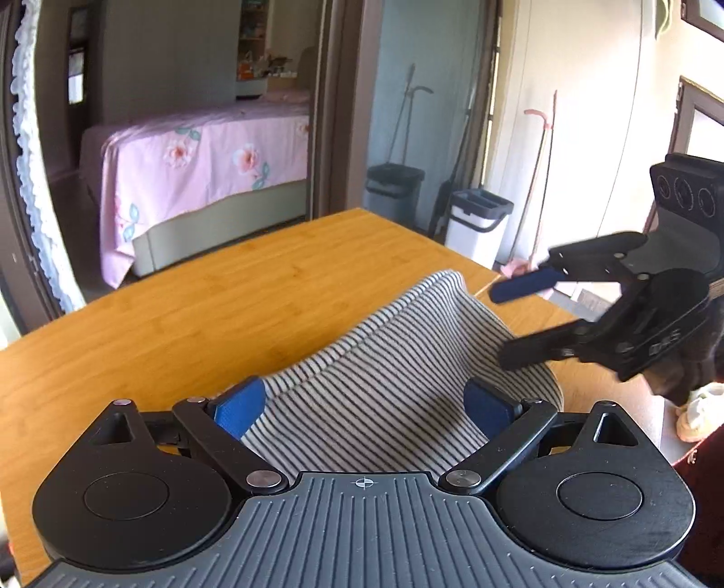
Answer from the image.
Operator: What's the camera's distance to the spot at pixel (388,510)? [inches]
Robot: 2.0in
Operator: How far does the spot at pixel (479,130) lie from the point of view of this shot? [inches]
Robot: 51.1in
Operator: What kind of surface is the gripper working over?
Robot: A wooden tabletop
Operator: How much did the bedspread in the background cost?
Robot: I can't tell its price from a photo.
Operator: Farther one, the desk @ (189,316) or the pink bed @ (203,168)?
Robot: The pink bed
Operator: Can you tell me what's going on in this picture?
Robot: A gripper with blue-padded fingers is at a folded striped cloth on a wooden tabletop, with another black gripper reaching in from the right and a bed with a floral pink cover in the background.
